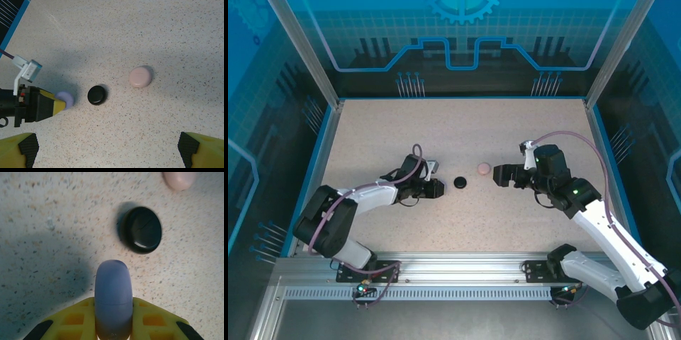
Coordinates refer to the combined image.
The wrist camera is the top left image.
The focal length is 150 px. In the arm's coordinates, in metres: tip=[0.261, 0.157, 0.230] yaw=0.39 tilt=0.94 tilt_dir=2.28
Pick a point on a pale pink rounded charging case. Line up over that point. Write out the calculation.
Pale pink rounded charging case: pixel (140, 76)
Going straight down, the gripper lands at: (152, 146)
Gap right in the picture ≈ -0.004 m
Gap up in the picture ≈ 0.140 m
Picture right, in the arm's axes = (cos(yaw), sin(yaw)) = (cos(0.39), sin(0.39)) = (0.925, 0.380)
Picture up, in the arm's axes = (-sin(yaw), cos(yaw)) = (-0.380, 0.925)
Move = gap right × picture right + gap up × picture up = -0.004 × (0.925, 0.380) + 0.140 × (-0.380, 0.925) = (-0.057, 0.128) m
Goal = tip + move = (0.261, 0.157) + (-0.057, 0.128) = (0.204, 0.285) m
Distance to move = √((-0.057)² + 0.128²) = 0.140 m
Lined up to begin with (within 0.02 m)? 0.140 ≥ 0.02, so no
